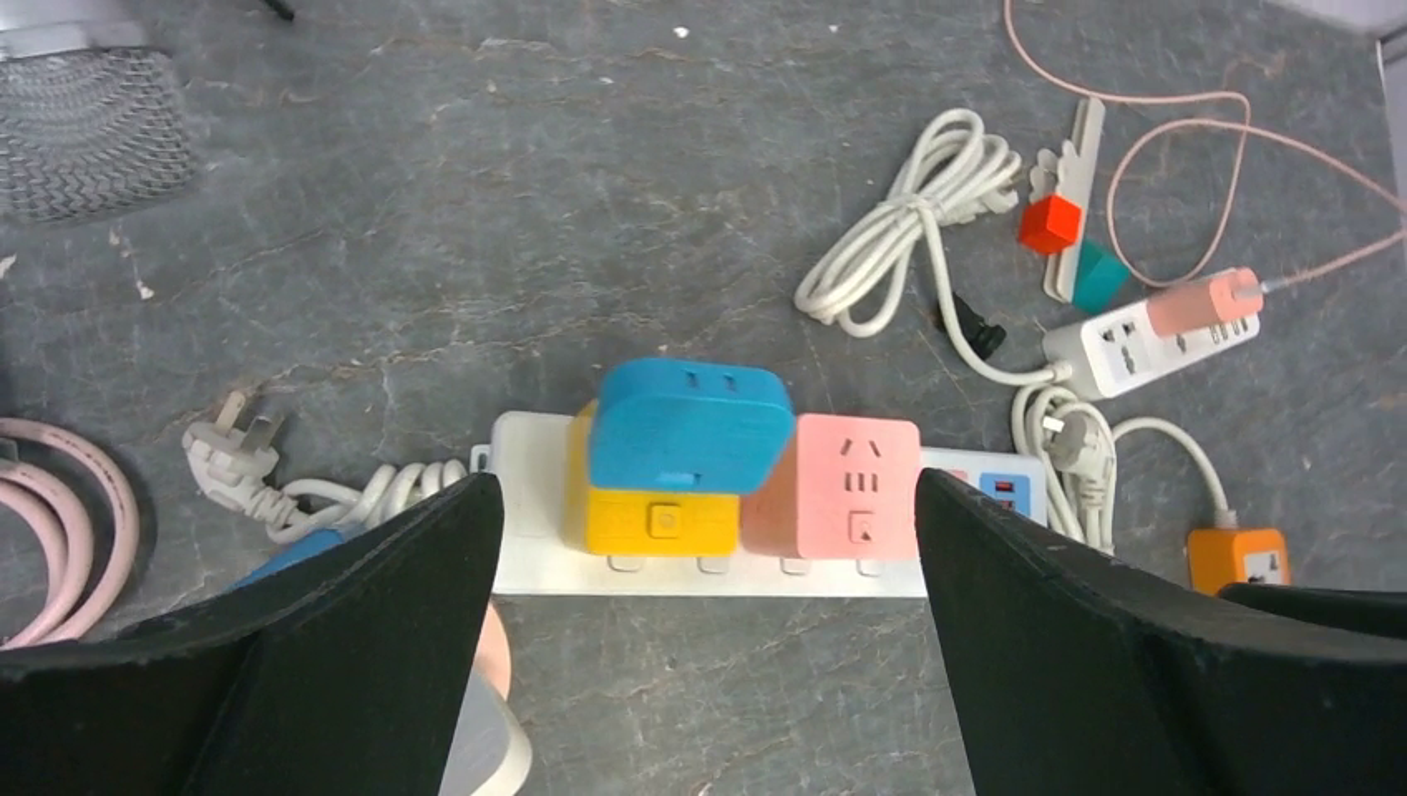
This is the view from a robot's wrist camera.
Estimate the camera-relative 3D coordinates of the yellow plug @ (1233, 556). Units: cm. Axes: x right, y down, z forward.
(32.7, 9.8, 44.7)
Determine the vector, in cm, from the camera's origin to the blue adapter, with components along x right, y down, z forward.
(-0.6, 0.7, 23.2)
The camera defines the axes x right, y down, z forward. What's the position of the white power strip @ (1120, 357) relative to it in cm?
(24.7, -2.6, 43.4)
